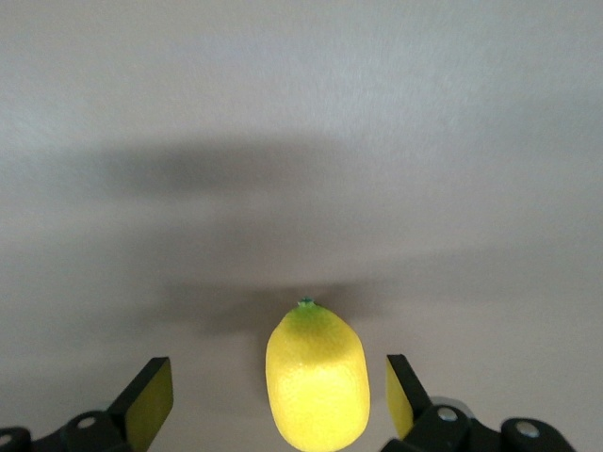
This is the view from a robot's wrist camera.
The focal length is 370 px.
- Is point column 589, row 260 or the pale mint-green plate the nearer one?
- I don't see any pale mint-green plate in this image.
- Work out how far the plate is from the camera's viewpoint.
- I don't see the plate anywhere in the frame.
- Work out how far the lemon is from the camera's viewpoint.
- I'd say 18.9 centimetres.
